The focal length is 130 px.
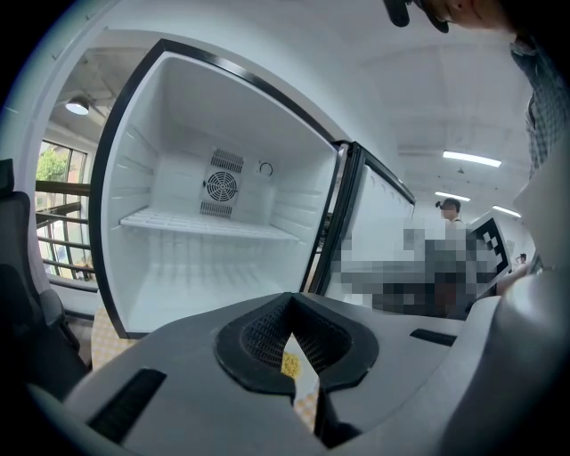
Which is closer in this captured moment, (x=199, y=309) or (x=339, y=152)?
(x=199, y=309)

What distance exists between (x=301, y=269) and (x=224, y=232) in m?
0.20

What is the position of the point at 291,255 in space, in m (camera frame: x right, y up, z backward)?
(0.010, -0.074, -0.356)

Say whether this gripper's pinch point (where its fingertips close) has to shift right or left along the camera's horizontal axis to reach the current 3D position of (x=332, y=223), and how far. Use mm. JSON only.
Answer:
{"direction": "right", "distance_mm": 91}

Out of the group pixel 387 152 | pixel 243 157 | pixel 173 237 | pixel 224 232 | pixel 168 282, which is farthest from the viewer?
pixel 387 152

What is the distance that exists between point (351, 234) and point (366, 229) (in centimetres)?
6.2

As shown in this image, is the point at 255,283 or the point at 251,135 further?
the point at 255,283

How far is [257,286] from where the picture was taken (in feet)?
1.19

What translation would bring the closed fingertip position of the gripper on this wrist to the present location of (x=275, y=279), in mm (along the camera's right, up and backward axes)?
(-45, -104, -282)

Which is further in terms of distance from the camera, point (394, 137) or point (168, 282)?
point (394, 137)

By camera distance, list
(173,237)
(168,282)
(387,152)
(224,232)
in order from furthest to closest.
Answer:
1. (387,152)
2. (173,237)
3. (168,282)
4. (224,232)

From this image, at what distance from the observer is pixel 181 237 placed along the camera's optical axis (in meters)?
0.30

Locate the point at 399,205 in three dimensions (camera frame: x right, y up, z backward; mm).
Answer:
(378, 76, -377)

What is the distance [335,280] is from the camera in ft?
1.02

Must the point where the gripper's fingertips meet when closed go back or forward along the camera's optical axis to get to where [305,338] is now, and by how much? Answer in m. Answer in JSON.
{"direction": "back", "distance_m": 0.029}

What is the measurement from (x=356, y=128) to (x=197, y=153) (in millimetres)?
2109

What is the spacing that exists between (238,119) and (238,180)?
172 millimetres

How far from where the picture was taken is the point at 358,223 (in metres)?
0.31

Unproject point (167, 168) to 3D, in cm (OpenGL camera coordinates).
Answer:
(-28.7, 14.1, -24.4)

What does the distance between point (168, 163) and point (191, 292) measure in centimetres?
31.1

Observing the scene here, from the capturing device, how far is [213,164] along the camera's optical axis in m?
0.31

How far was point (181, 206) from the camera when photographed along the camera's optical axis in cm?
28.8

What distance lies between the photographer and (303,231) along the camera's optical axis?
336 mm

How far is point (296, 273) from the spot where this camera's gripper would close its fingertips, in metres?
0.24

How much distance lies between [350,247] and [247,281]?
298 millimetres

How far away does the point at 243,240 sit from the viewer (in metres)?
0.43

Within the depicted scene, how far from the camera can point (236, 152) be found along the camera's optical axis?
0.34 meters
